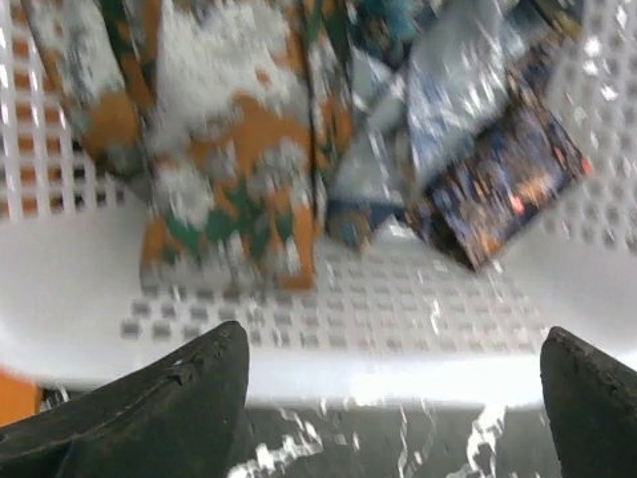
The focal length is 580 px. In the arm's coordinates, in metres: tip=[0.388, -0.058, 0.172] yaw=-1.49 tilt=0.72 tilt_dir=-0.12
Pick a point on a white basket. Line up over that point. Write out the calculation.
White basket: at (414, 329)
Spot straight below the gripper: (353, 266)
Error right in the image ≈ 0.020 m
Error up in the image ≈ -0.018 m
Image right, in the arm's axes = (cos(yaw), sin(yaw)) = (cos(-1.49), sin(-1.49)) = (0.081, -0.997)
Image up, in the arm's axes = (-sin(yaw), cos(yaw)) = (0.997, 0.081)
Move = error right × image right + error up × image up = 0.020 × (0.081, -0.997) + (-0.018) × (0.997, 0.081) = (-0.016, -0.021) m
New position = tip + move = (0.388, -0.058) + (-0.016, -0.021) = (0.372, -0.079) m
Distance to move = √((-0.016)² + (-0.021)²) = 0.026 m
Already lined up (within 0.02 m)? 0.026 ≥ 0.02, so no
